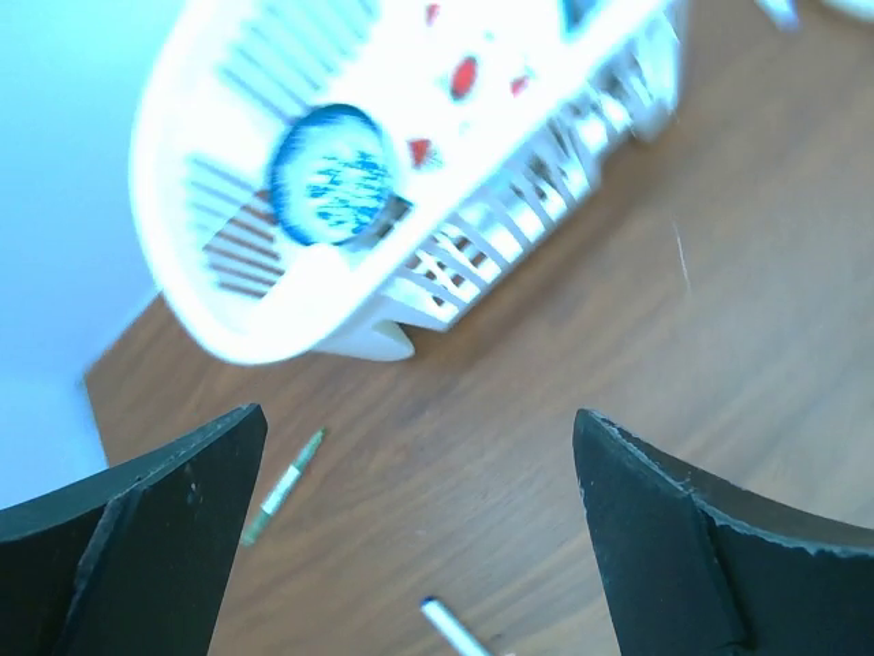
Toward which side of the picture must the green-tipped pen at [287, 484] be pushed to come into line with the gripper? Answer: right
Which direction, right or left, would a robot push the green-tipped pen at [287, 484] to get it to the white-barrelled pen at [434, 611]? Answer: right
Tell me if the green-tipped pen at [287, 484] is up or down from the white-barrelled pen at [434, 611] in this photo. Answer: up
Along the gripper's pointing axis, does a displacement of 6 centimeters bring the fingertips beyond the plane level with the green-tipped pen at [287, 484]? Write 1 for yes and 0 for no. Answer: 0
